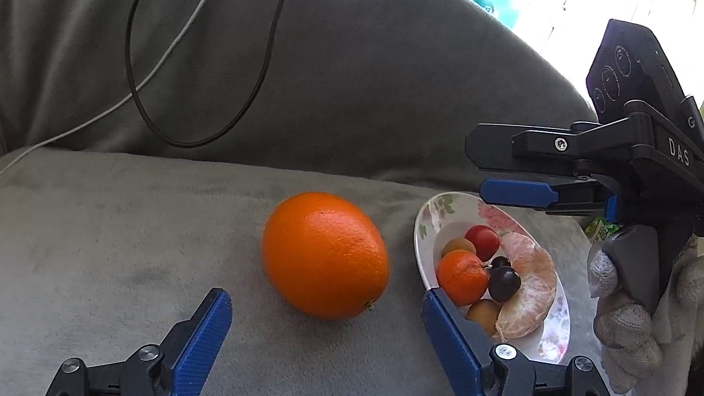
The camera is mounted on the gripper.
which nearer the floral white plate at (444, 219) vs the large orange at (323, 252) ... large orange
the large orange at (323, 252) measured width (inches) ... 2
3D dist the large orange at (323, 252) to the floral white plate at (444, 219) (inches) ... 6
